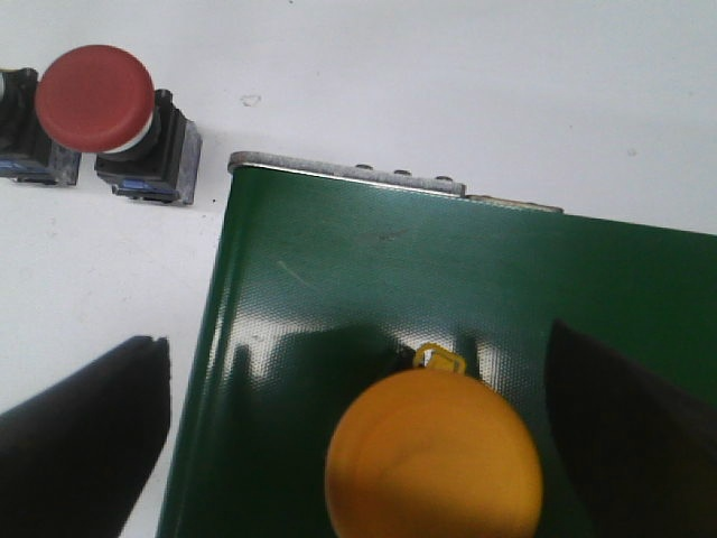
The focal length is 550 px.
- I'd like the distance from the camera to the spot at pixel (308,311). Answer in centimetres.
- about 17.7 centimetres
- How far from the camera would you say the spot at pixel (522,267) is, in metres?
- about 0.180 metres
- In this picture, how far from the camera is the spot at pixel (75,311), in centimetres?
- about 24.4 centimetres
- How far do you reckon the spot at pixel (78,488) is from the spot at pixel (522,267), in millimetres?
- about 139 millimetres
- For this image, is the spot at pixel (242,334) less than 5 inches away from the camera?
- no
